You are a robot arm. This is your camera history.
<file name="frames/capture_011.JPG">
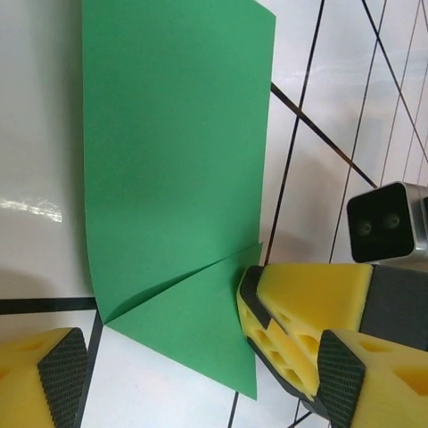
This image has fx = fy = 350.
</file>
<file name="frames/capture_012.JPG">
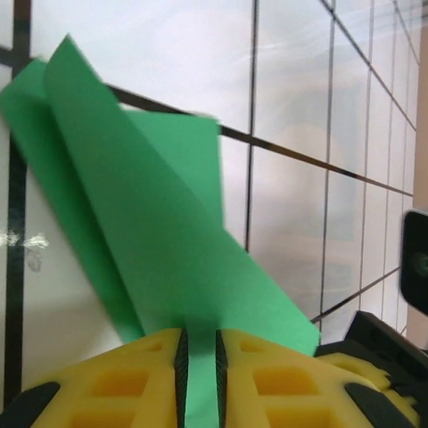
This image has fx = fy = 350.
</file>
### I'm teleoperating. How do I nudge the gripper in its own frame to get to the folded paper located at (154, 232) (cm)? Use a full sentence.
In gripper coordinates, the offset from the fingertips to the folded paper located at (154, 232) is 1.2 cm to the left, 3.1 cm up and 0.6 cm forward.

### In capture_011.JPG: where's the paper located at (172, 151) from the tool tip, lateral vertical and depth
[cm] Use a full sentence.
To land the fingertips on the paper located at (172, 151), translate the gripper 1.0 cm to the left, 3.8 cm up and 4.8 cm forward.

